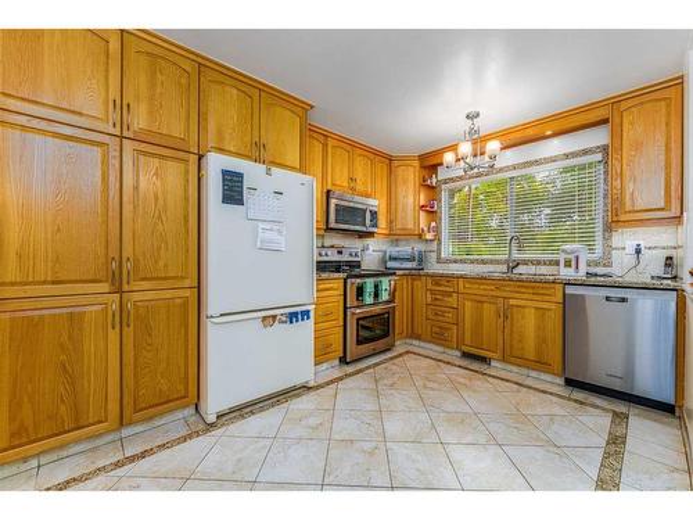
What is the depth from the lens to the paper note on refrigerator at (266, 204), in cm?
216.8
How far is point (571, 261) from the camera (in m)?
2.69
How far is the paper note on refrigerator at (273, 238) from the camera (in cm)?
221.4
